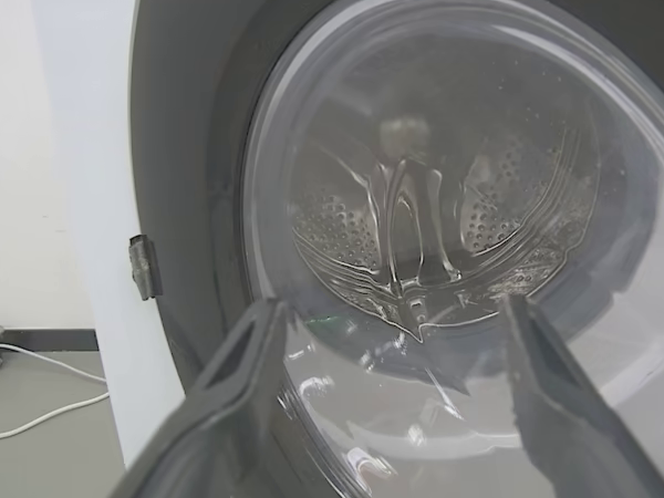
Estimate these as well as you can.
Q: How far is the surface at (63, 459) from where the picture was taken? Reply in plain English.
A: Relative to the camera, the surface at (63, 459) sits at a depth of 89.9 cm.
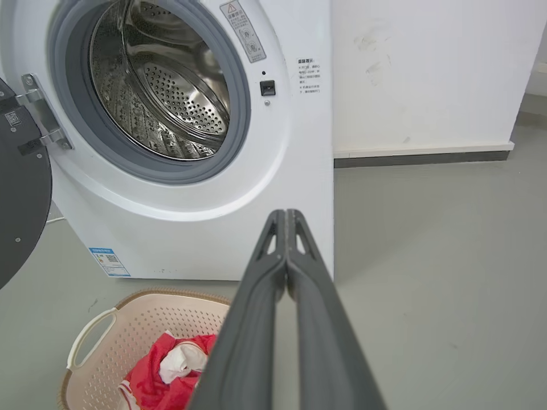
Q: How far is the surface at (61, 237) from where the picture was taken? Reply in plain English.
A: Relative to the camera, the surface at (61, 237) sits at a depth of 104.3 cm.
